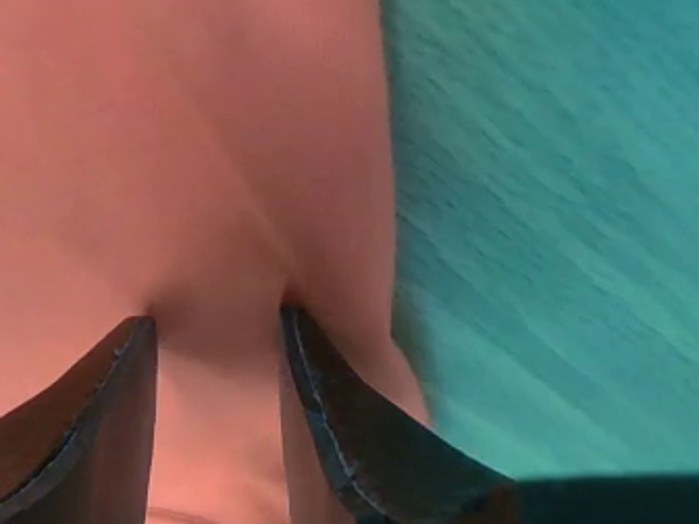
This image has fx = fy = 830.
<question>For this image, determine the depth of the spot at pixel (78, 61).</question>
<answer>12.0 cm.</answer>
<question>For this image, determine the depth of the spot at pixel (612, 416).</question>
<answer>16.4 cm.</answer>
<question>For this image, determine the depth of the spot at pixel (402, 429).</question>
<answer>9.3 cm.</answer>
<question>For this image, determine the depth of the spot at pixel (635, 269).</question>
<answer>14.0 cm.</answer>
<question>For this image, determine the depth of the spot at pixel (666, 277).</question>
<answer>14.0 cm.</answer>
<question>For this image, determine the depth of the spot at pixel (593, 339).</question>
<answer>15.1 cm.</answer>
